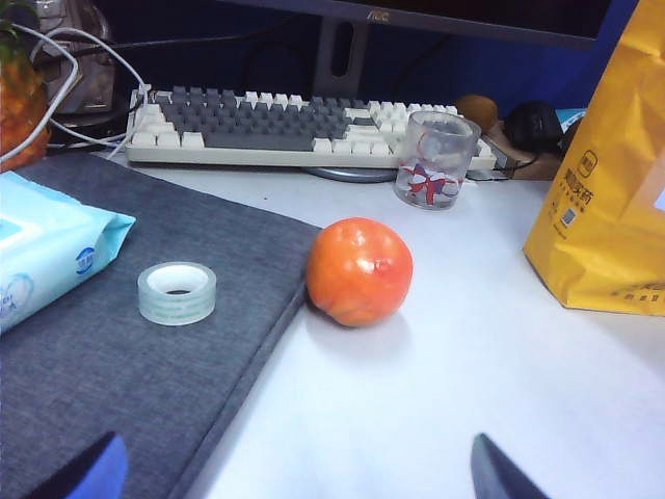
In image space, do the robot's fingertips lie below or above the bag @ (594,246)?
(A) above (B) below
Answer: (B)
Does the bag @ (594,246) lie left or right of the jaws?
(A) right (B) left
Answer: (A)
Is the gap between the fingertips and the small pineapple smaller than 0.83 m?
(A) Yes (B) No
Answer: (A)
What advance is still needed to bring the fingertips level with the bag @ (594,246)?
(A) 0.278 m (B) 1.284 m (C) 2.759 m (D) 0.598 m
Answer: (A)
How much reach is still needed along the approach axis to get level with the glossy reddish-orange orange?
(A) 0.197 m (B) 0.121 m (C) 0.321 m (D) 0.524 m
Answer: (A)
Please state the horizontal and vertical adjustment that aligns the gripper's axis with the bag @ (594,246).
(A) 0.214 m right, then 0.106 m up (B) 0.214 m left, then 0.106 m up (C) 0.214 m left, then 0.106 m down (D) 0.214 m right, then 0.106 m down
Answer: (D)
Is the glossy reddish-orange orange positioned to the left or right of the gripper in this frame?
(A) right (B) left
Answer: (A)
